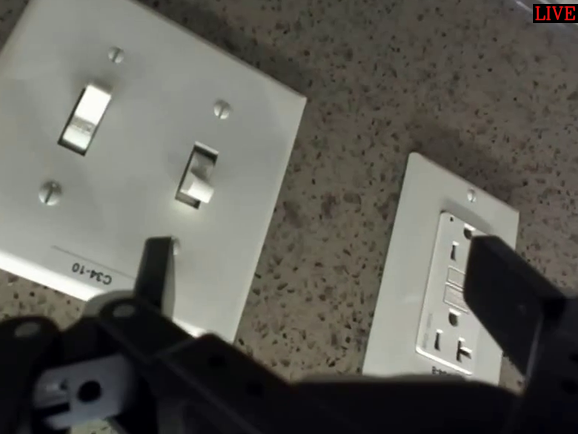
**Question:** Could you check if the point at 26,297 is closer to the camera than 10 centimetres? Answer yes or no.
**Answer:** No

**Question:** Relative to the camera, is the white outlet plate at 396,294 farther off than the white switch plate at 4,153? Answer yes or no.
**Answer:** Yes

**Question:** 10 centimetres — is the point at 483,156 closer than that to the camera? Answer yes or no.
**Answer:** No

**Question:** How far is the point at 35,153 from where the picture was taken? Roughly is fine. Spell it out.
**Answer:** Seventeen centimetres

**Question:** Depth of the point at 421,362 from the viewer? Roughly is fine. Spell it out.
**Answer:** Twenty-four centimetres

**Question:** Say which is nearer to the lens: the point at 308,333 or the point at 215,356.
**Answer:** The point at 215,356

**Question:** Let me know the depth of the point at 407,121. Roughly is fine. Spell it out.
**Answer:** Twenty-seven centimetres

